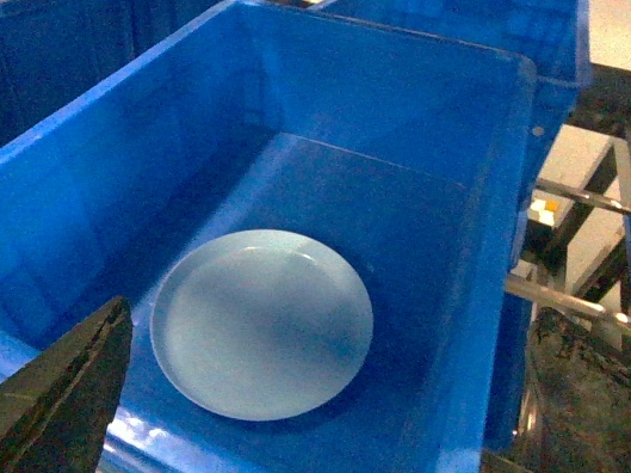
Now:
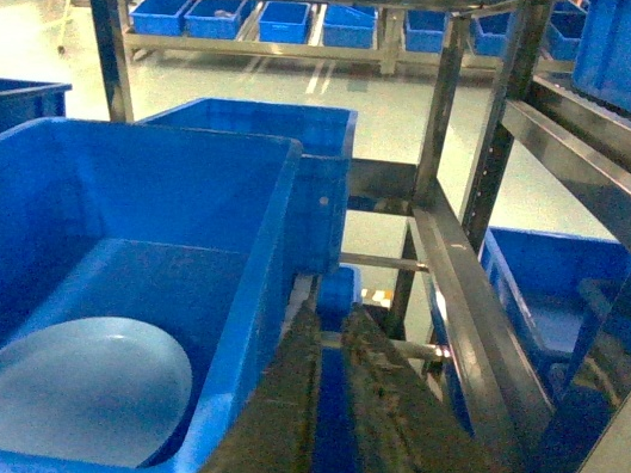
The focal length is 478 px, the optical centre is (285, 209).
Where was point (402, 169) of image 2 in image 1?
[627, 77]
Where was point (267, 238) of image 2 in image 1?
[502, 214]
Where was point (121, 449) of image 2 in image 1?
[302, 375]
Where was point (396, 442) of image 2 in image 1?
on the gripper
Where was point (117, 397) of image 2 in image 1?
[298, 318]
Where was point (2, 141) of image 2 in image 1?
[198, 29]
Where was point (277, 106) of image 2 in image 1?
out of view
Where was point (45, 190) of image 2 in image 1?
[231, 79]
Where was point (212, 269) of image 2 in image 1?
[392, 187]
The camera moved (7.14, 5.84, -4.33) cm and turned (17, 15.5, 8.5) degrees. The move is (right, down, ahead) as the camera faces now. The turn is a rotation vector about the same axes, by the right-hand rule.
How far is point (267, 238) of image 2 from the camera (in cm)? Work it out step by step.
Match in image 1: (502, 214)
Lens distortion: small
Without the rotation = (502, 214) rotated by (-17, -15.5, -8.5) degrees = (374, 332)
Shift in x = 374 - 267 = 107 px
Pixels from centre = 374 - 285 = 89 px
Depth = (focal length × move right - pixels from centre × move ahead) / shift = (478 × 7.14 - 89 × (-4.33)) / 107 = (3412.92 - (-385.37)) / 107 = 3798.29 / 107 = 35.5 cm
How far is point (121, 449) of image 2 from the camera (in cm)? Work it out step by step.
Match in image 1: (302, 375)
Lens distortion: small
Without the rotation = (302, 375) rotated by (-17, -15.5, -8.5) degrees = (203, 570)
Shift in y = 570 - 449 = 121 px
Pixels from centre = 570 - 209 = 361 px
Depth = (focal length × move down - pixels from centre × move ahead) / shift = (478 × 5.84 - 361 × (-4.33)) / 121 = (2791.52 - (-1563.13)) / 121 = 4354.65 / 121 = 36.0 cm
